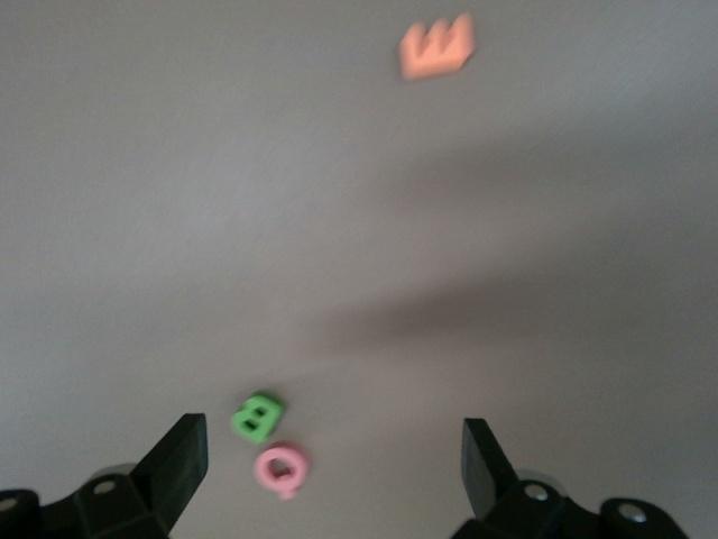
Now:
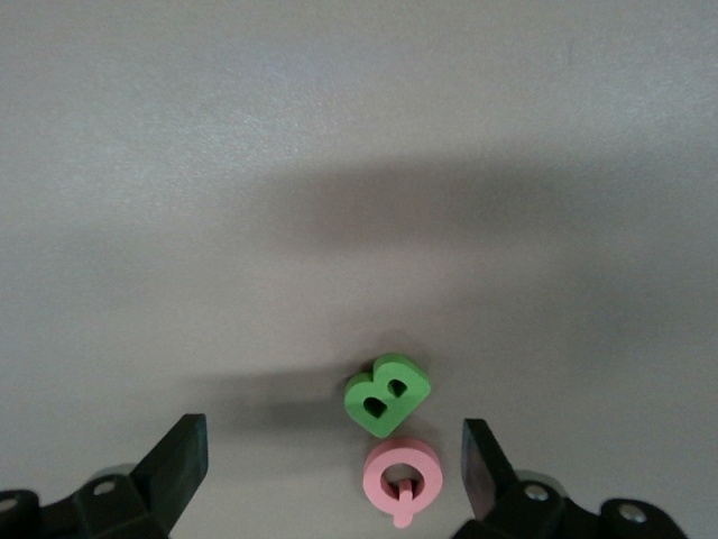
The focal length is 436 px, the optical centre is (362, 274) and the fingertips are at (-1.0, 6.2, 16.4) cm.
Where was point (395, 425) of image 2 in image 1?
[265, 435]
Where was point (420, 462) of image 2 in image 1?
[287, 457]
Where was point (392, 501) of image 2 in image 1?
[275, 484]
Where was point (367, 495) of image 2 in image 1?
[257, 480]
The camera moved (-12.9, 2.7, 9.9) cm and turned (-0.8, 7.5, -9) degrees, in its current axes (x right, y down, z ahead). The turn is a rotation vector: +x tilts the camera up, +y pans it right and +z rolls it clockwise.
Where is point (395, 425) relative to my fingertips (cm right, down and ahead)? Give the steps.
In image 1: (265, 435)
Lens distortion: small
Corrected for the turn = (265, 435) rotated by (0.8, -7.5, 9) degrees = (179, 413)
Disparity in x = 179 - 395 = -216 px
Pixels from centre = 179 - 362 = -183 px
Depth = (focal length * move right - pixels from centre * move ahead) / disparity = (436 * (-12.9) - (-183) * 9.9) / (-216) = (-5624.4 - (-1811.7)) / (-216) = -3812.7 / (-216) = 17.7 cm
Right of the camera = (x - centre x) * depth / focal length = (395 - 362) * 17.7 / 436 = 1.3 cm
Down from the camera = (y - centre y) * depth / focal length = (425 - 274) * 17.7 / 436 = 6.1 cm
Offset = (right, down, depth) - fingertips = (1.3, 6.1, 17.7) - (-1.0, 6.2, 16.4) = (2.3, -0.1, 1.3) cm
Between the fingers? maybe
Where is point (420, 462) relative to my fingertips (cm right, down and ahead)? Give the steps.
In image 1: (287, 457)
Lens distortion: small
Corrected for the turn = (287, 457) rotated by (0.8, -7.5, 9) degrees = (199, 437)
Disparity in x = 199 - 420 = -221 px
Pixels from centre = 199 - 362 = -163 px
Depth = (focal length * move right - pixels from centre * move ahead) / disparity = (436 * (-12.9) - (-163) * 9.9) / (-221) = (-5624.4 - (-1613.7)) / (-221) = -4010.7 / (-221) = 18.1 cm
Right of the camera = (x - centre x) * depth / focal length = (420 - 362) * 18.1 / 436 = 2.4 cm
Down from the camera = (y - centre y) * depth / focal length = (462 - 274) * 18.1 / 436 = 7.8 cm
Offset = (right, down, depth) - fingertips = (2.4, 7.8, 18.1) - (-1.0, 6.2, 16.4) = (3.4, 1.6, 1.7) cm
Between the fingers? no
